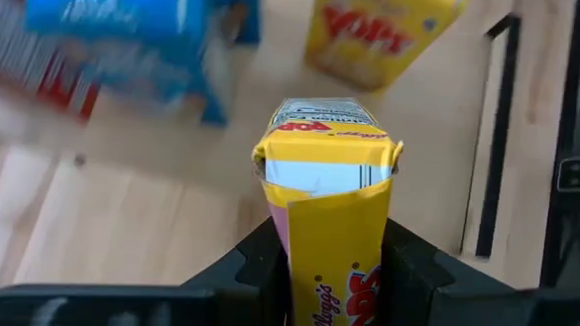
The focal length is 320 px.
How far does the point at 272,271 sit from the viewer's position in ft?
0.208

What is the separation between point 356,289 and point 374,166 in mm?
30

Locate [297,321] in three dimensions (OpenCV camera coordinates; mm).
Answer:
(2, 39, 78)

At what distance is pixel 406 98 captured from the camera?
0.310 metres

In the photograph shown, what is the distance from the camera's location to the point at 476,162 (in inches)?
12.18

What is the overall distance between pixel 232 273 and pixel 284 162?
25 millimetres

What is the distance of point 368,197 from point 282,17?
296 millimetres

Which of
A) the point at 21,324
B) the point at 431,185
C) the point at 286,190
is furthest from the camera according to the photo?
the point at 431,185

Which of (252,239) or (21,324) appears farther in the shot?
(252,239)

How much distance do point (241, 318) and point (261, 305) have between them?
0.012 meters

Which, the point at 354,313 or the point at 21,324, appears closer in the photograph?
the point at 21,324

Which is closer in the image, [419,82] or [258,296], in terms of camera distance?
[258,296]

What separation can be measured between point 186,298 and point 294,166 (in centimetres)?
4.0

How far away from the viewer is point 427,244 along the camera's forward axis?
0.075 meters

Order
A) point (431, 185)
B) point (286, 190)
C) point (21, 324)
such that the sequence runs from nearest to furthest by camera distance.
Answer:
1. point (21, 324)
2. point (286, 190)
3. point (431, 185)

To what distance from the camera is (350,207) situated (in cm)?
6.7

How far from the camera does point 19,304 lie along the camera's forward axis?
0.035 metres

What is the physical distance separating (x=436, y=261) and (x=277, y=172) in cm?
3.9

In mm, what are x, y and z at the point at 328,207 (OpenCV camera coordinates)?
(8, 9, 67)

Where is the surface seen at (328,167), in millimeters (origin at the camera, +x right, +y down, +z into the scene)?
(8, 1, 69)

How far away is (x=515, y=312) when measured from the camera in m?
0.039

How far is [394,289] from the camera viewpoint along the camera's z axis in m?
0.074

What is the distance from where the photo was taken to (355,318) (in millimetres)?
78
